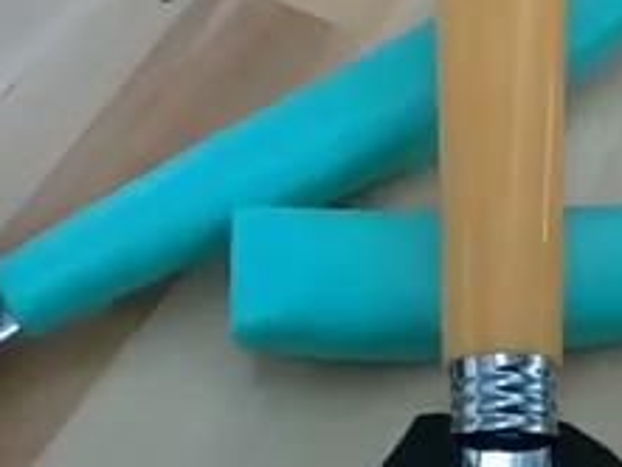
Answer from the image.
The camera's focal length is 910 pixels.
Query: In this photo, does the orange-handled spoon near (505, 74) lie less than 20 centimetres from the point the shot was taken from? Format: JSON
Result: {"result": true}
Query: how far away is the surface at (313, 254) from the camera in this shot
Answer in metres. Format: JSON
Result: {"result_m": 0.097}
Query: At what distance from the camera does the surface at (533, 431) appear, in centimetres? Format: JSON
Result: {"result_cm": 8.7}
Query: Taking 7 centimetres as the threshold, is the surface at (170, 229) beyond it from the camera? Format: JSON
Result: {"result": true}
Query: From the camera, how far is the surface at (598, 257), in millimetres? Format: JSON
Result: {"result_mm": 95}
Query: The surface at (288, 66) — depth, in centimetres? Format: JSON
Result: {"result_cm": 12.8}
